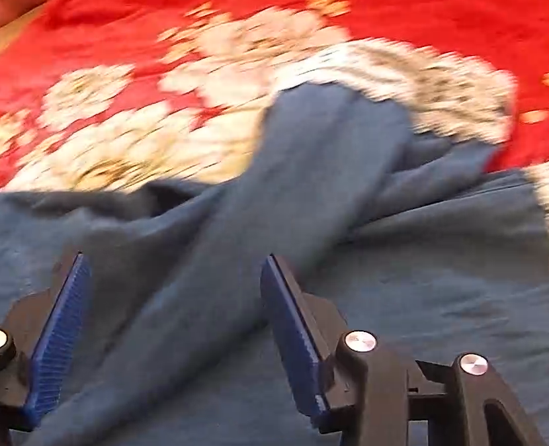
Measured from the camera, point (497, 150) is 217 mm away.
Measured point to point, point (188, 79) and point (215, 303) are 238 mm apart.
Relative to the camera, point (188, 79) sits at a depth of 345 mm.
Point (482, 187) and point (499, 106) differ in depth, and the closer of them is point (482, 187).
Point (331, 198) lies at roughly 201 mm from the camera.
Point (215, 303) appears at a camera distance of 181 mm.
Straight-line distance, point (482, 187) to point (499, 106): 77 mm.
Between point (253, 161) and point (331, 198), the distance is 50 mm.
